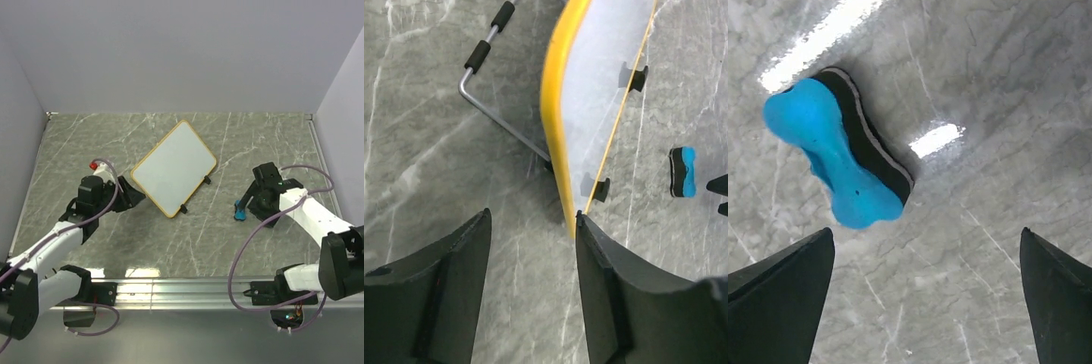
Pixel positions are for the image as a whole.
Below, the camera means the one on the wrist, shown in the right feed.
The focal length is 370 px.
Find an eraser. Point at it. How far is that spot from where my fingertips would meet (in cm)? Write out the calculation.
Where the fingertips would meet: at (925, 240), depth: about 14.9 cm
Eraser: at (838, 154), depth: about 15.7 cm
Ahead = object depth - fingertip depth = 15.7 - 14.9 = 0.8 cm
Right of the fingertips: about -3.7 cm
Down from the fingertips: about -3.5 cm
Straight-line distance = sqrt(ahead^2 + right^2 + down^2) = sqrt(0.8^2 + (-3.7)^2 + (-3.5)^2) = 5.2 cm
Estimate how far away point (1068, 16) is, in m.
0.132
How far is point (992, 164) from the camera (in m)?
0.171
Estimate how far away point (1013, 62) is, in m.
0.144
